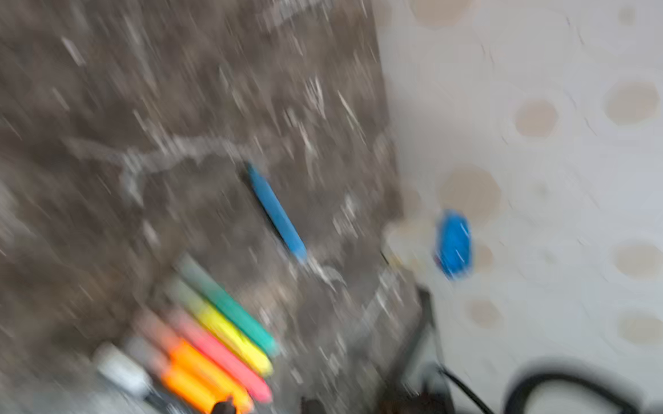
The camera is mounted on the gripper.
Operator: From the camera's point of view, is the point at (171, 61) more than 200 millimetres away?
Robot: yes
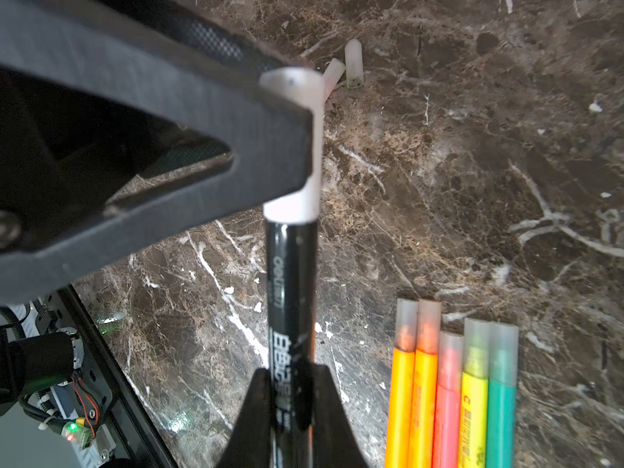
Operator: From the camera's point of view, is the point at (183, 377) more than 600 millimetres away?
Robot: no
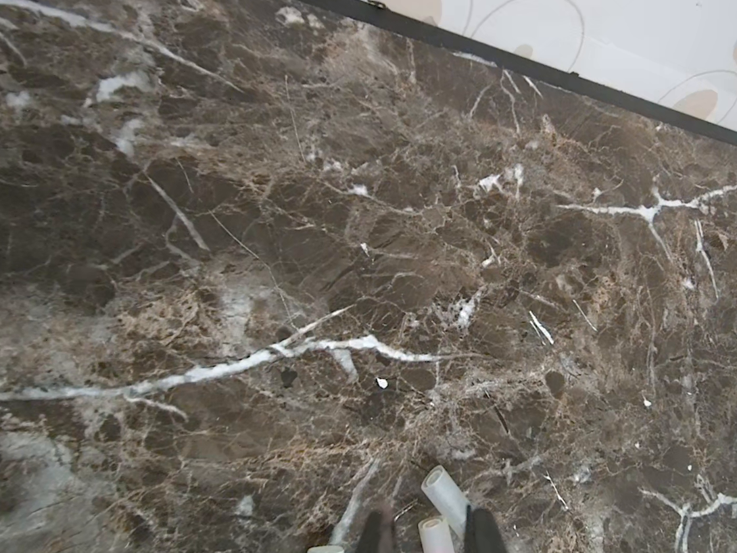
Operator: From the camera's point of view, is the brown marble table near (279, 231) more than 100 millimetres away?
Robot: yes
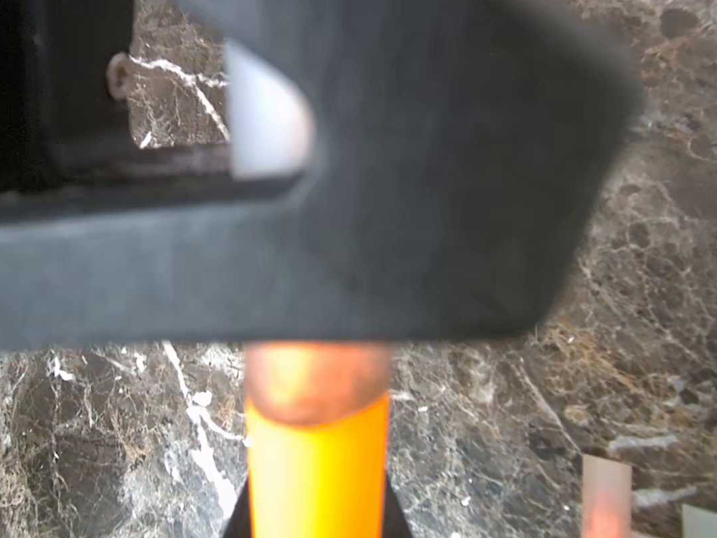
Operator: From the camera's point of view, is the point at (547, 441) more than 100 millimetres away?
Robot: yes
